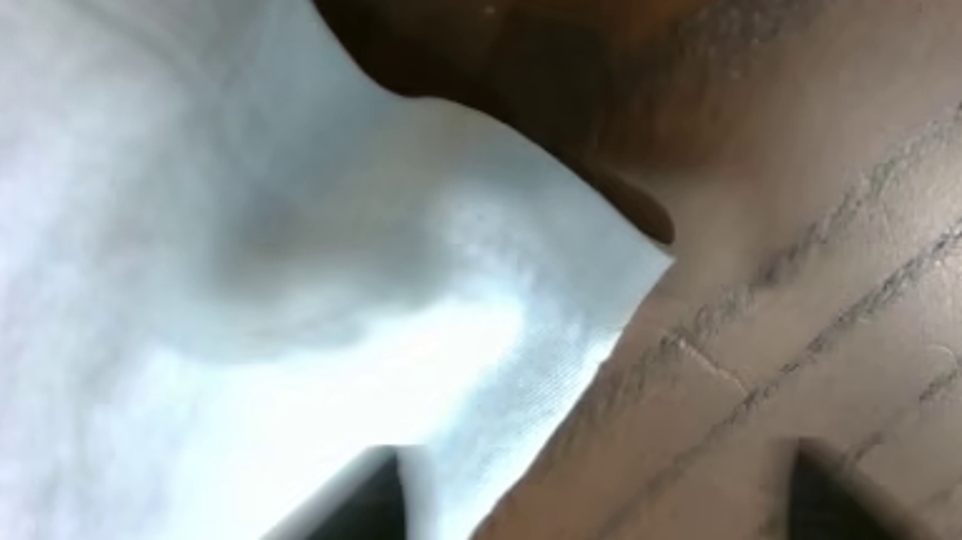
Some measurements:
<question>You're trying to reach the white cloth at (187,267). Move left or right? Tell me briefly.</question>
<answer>Left, no doubt.</answer>
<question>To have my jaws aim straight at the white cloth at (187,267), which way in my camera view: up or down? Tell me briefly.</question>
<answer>Up, as the camera sees it.</answer>
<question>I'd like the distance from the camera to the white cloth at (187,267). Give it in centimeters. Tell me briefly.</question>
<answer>Depth: 11.8 cm.</answer>
